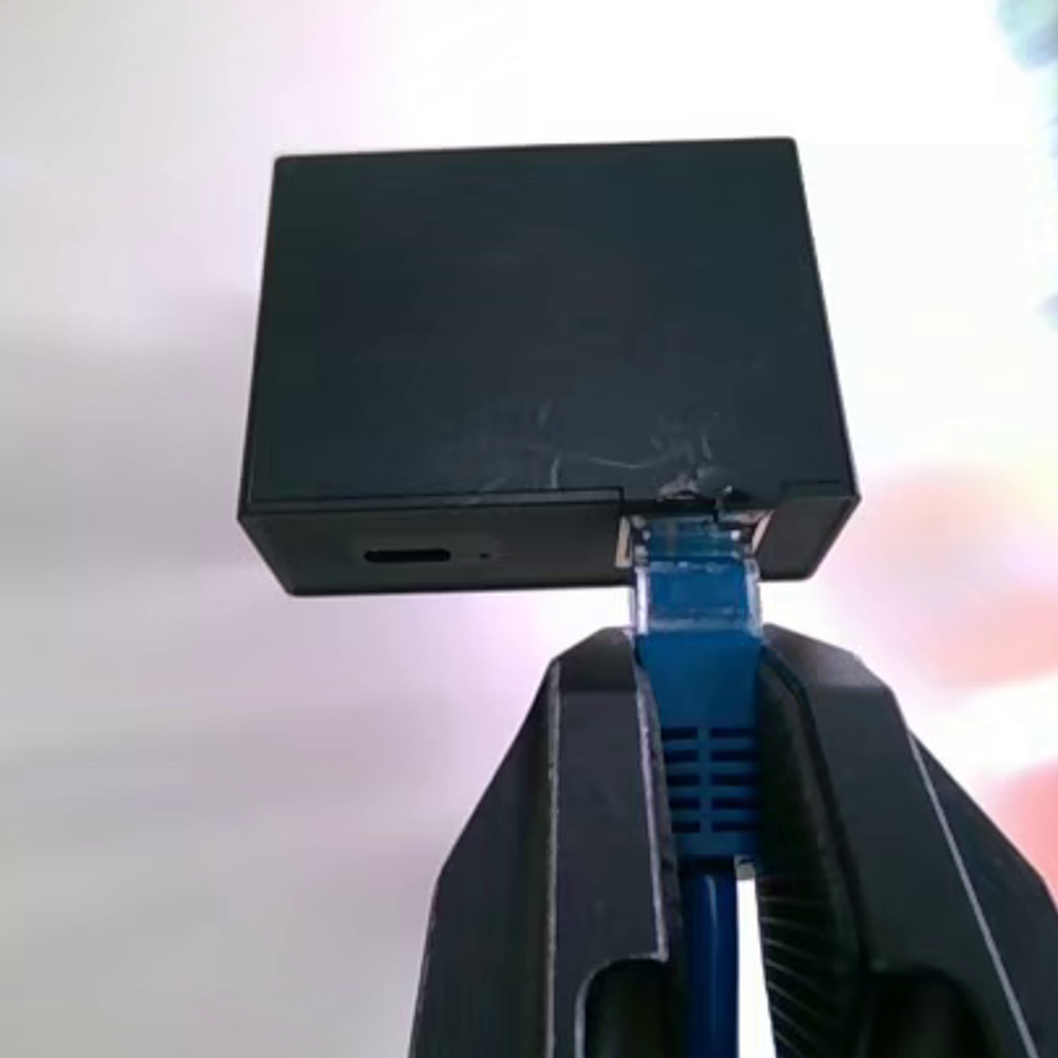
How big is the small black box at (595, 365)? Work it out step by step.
Physical size: about 5.6 cm
Opposite edges: (254, 377), (831, 357)
Size in pixels = sqrt((831 - 254)^2 + (377 - 357)^2) = 577 px
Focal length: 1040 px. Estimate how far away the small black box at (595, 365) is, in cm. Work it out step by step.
Depth = focal length * physical size / size in pixels = 1040 * 5.6 / 577 = 10.1 cm
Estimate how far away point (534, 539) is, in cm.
9.9
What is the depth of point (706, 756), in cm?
8.5
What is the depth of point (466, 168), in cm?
11.0
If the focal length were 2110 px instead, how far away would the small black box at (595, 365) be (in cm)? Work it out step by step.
Depth = focal length * physical size / size in pixels = 2110 * 5.6 / 577 = 20.5 cm
